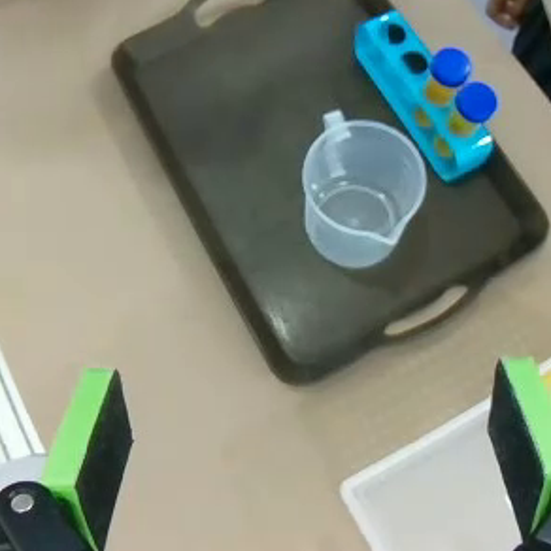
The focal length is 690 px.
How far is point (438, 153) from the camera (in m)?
0.630
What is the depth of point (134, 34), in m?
0.719
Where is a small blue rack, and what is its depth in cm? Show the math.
Location: (397, 59)
Edges: (370, 20), (473, 168)
Size in the image = √((473 - 370)² + (168 - 20)²) = 180 px
True size ≈ 17.4 cm
Depth = focal length · true size / size in the image = 690 · 17.4 / 180 = 66.7 cm
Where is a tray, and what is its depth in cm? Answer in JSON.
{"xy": [233, 91], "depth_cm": 68.5}
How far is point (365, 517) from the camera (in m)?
0.469
